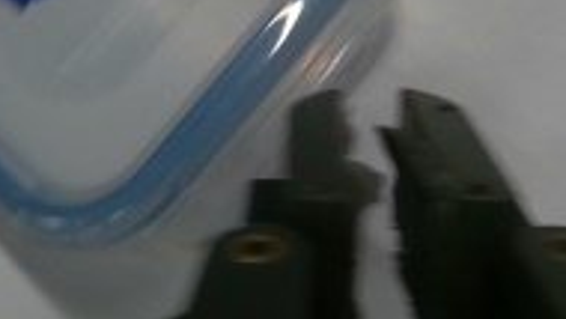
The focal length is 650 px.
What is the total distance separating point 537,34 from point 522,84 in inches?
0.53

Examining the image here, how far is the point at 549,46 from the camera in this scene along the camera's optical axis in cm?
14.2

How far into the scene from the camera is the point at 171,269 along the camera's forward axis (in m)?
0.143

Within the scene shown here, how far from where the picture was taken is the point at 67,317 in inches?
5.79

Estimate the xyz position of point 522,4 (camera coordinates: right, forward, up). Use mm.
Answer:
(57, 148, 37)

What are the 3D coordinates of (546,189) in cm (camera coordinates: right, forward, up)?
(5.5, 13.2, -0.6)

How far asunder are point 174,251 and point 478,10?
3.51 inches

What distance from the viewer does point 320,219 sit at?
0.256ft

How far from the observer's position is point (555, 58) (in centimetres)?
14.1

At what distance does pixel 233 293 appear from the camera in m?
0.065

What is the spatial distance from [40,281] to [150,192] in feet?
0.167

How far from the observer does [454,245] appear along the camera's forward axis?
3.01 inches

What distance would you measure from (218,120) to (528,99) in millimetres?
68

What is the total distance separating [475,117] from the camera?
141 mm

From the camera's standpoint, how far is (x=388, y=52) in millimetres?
153

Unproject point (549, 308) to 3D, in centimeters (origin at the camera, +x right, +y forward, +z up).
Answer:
(2.6, 6.2, -1.4)
